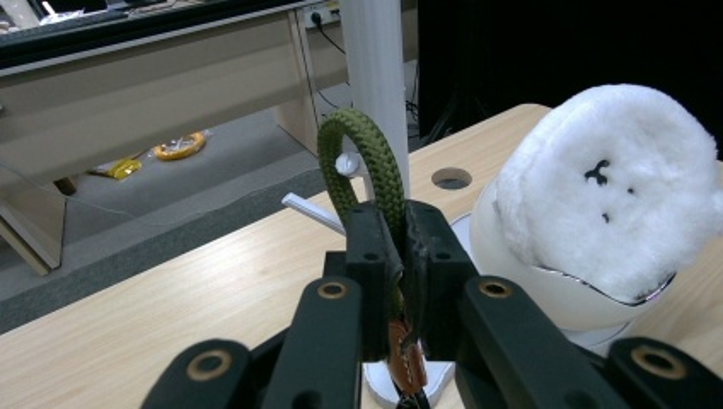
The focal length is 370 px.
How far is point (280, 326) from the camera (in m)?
0.318
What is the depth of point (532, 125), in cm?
55.3
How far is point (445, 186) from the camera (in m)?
0.454
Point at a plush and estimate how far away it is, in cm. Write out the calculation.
Pixel: (609, 205)
Opposite edges: (541, 119), (682, 268)
Size in the image = √((682 - 541)² + (268 - 119)²) = 205 px
Real size ≈ 13.0 cm
Depth = focal length · real size / size in the image = 370 · 13.0 / 205 = 23.5 cm
